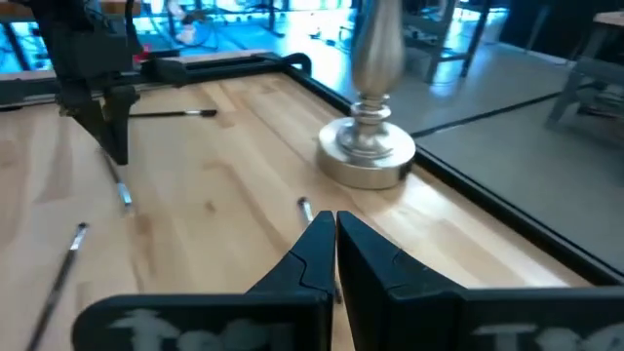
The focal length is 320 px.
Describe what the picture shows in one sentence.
A wrist camera looks past black gripper fingers at a wooden work surface holding several slim dark rods and a shiny turned base, with another black gripper at the upper left.
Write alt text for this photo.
Robot grippers over a light wooden tabletop with thin dark sticks and a silvery metallic stand.
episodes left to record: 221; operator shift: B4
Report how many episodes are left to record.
221 episodes
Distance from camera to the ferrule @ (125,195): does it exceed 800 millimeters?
Nope.
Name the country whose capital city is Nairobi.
Nairobi is the capital of Kenya.
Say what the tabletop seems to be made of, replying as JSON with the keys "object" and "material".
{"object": "tabletop", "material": "wood"}
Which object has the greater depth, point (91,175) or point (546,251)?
Point (91,175).
